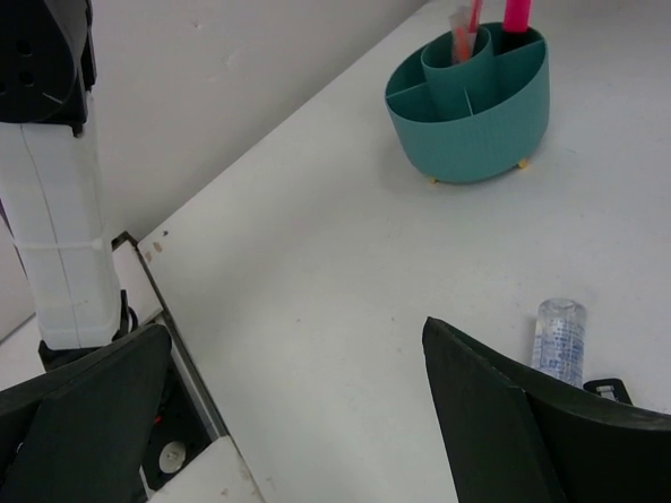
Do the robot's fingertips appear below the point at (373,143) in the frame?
Yes.

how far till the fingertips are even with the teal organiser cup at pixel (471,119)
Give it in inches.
Roughly 10.5 inches.

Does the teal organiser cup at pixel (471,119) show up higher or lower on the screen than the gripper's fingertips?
Higher.

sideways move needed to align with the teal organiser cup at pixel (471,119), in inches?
Right 5.7 inches.

